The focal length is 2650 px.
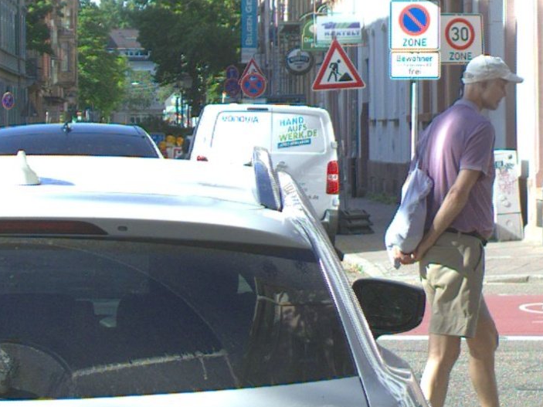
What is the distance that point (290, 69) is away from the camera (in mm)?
74088

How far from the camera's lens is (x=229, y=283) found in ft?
16.1

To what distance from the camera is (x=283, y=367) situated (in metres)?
4.65

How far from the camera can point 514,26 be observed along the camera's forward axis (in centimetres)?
3689

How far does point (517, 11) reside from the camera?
120 feet

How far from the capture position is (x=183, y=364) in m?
5.17

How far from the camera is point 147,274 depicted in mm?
4915

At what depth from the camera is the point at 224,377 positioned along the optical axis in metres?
4.65

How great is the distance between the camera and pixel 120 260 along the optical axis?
16.3ft
